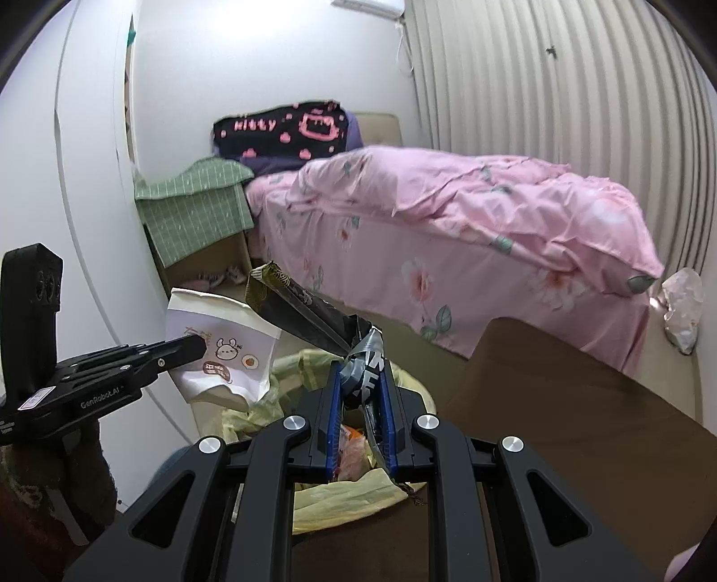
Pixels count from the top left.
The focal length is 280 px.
**How far are the dark crumpled wrapper at (305, 314) and the brown table at (583, 403) from each other?
A) 0.23 metres B) 0.33 metres C) 0.16 metres**
B

**Is the distance from the camera to the dark crumpled wrapper at (305, 314) smaller than the distance from the camera to the brown table at (583, 403)?
A) Yes B) No**
A

**Between the green-clothed box at (197, 211) and the yellow bag at (305, 363), which is at greater depth?
A) the green-clothed box B) the yellow bag**
A

**Which object, the point at (296, 219) or the point at (536, 182), has more distance to the camera?
A) the point at (536, 182) B) the point at (296, 219)**
B

